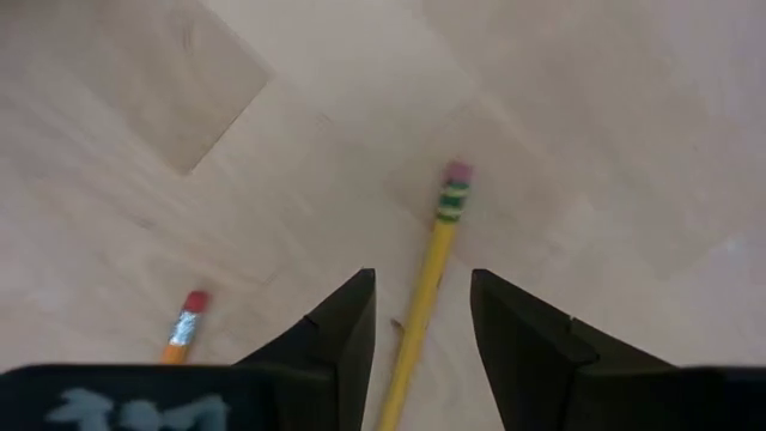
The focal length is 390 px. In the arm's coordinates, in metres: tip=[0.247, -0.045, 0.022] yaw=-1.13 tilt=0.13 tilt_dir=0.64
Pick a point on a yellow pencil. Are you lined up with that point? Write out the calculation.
Yellow pencil: at (421, 314)
Spot straight below the gripper: (416, 247)
Error right in the image ≈ 0.002 m
Error up in the image ≈ -0.025 m
Image right, in the arm's axes = (cos(yaw), sin(yaw)) = (cos(-1.13), sin(-1.13)) = (0.427, -0.904)
Image up, in the arm's axes = (-sin(yaw), cos(yaw)) = (0.904, 0.427)
Move = error right × image right + error up × image up = 0.002 × (0.427, -0.904) + (-0.025) × (0.904, 0.427) = (-0.022, -0.012) m
Goal = tip + move = (0.247, -0.045) + (-0.022, -0.012) = (0.225, -0.057) m
Length of the move = √((-0.022)² + (-0.012)²) = 0.025 m
Lined up (within 0.02 m)? 0.025 ≥ 0.02, so no
